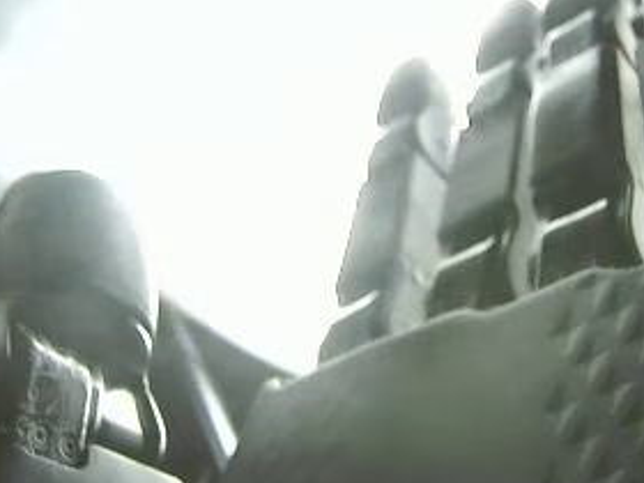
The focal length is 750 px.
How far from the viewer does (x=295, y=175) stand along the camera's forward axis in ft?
2.066

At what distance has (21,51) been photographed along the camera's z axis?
623 mm

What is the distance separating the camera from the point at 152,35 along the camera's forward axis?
57.0cm

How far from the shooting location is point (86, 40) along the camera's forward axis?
1.946 feet

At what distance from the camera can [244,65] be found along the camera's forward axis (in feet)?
1.853

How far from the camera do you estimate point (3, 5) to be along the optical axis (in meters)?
0.596

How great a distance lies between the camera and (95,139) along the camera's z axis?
0.666 meters

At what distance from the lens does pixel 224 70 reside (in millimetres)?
572
